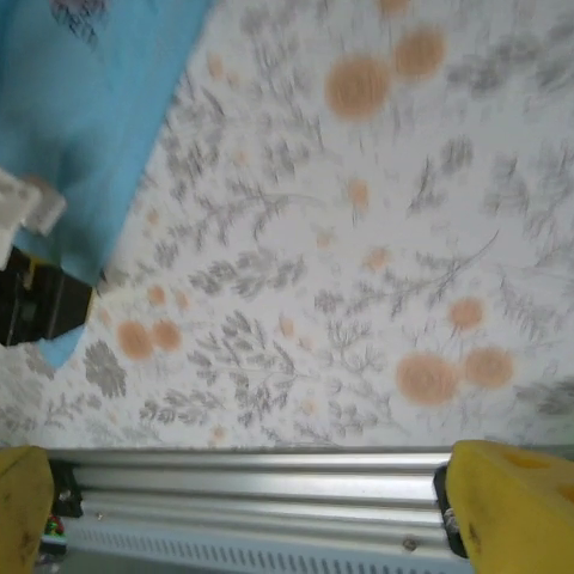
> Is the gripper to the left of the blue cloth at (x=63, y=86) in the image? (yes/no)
no
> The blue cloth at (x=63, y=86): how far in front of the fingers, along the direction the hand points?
37.5cm along the approach axis.
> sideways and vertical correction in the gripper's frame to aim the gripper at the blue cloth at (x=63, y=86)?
Shift 15.6cm left and 5.9cm up.
